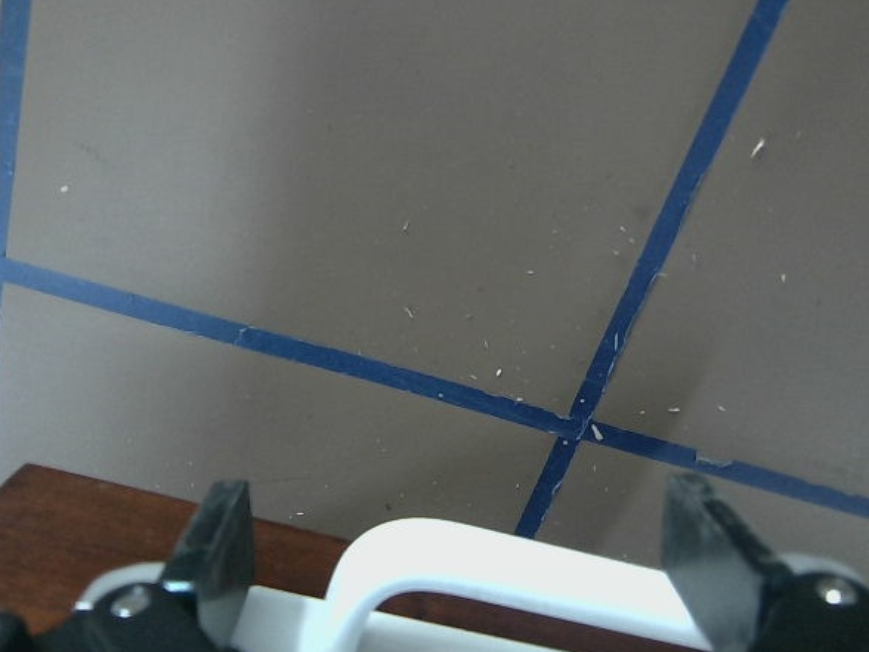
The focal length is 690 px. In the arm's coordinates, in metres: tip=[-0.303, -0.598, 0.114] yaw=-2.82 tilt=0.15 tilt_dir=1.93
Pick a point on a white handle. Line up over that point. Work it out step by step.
White handle: at (404, 555)
Spot straight below the gripper: (441, 312)
Error right in the picture: about -0.013 m
Error up in the picture: about -0.013 m
Picture right, in the arm's axes = (cos(yaw), sin(yaw)) = (cos(-2.82), sin(-2.82)) = (-0.949, -0.316)
Picture up, in the arm's axes = (-sin(yaw), cos(yaw)) = (0.316, -0.949)
Move = error right * picture right + error up * picture up = -0.013 * (-0.949, -0.316) + (-0.013) * (0.316, -0.949) = (0.008, 0.016) m
New position = tip + move = (-0.303, -0.598) + (0.008, 0.016) = (-0.295, -0.582) m
Length of the move = sqrt(0.008^2 + 0.016^2) = 0.018 m
Lined up already (within 0.02 m)? 0.018 < 0.02, so yes
